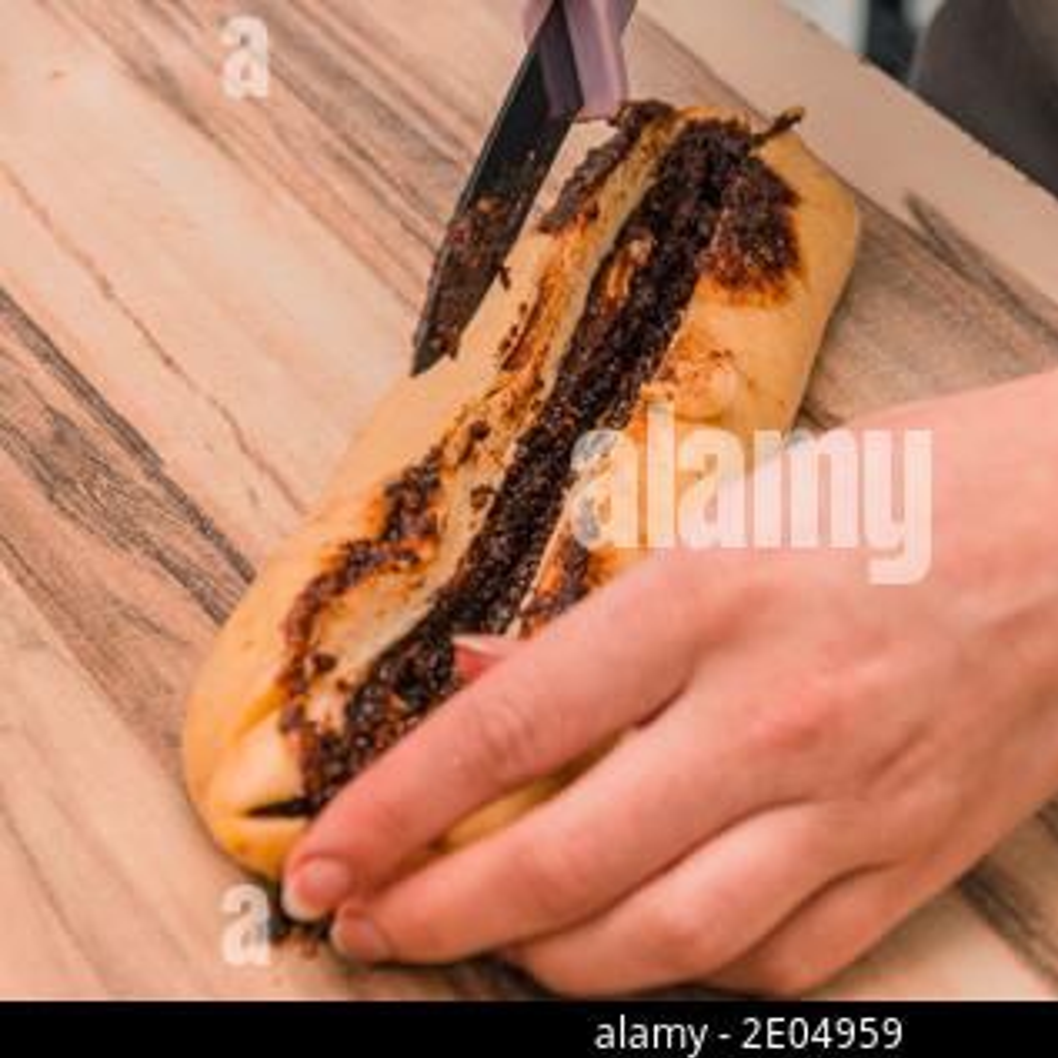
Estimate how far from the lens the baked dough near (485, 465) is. About 65.9 centimeters
